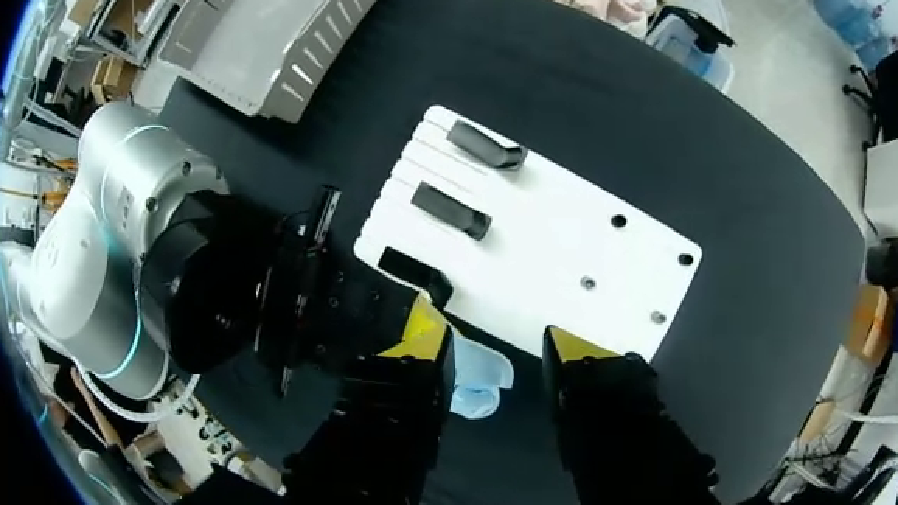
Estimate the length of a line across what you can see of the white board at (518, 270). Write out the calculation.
Physical size ≈ 15.6 cm
Endpoints: (486, 330), (571, 175)
Size in the image = sqrt((571 - 486)^2 + (330 - 175)^2) = 177 px
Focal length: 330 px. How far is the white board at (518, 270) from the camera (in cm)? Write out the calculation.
Depth = focal length * physical size / size in the image = 330 * 15.6 / 177 = 29.1 cm
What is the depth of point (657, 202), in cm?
28.8
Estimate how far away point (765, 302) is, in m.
0.275
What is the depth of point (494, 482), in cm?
26.3
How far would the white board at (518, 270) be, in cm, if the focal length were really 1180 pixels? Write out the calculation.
Depth = focal length * physical size / size in the image = 1180 * 15.6 / 177 = 104.0 cm
